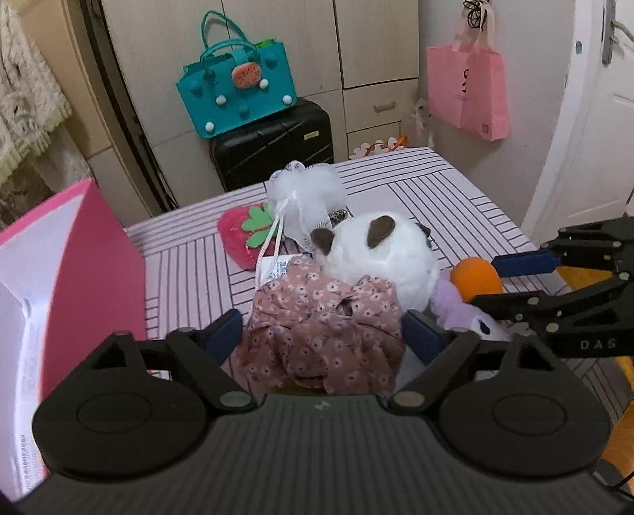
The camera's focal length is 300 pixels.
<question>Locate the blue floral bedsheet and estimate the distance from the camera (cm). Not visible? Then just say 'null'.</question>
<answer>null</answer>
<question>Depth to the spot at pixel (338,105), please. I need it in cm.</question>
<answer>100.5 cm</answer>
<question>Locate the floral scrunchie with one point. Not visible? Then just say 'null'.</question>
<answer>(325,329)</answer>
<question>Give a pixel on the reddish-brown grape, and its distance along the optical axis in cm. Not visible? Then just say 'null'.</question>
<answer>null</answer>
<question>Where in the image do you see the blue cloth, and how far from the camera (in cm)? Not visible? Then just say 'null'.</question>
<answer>null</answer>
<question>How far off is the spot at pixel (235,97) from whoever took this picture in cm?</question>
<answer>69.5 cm</answer>
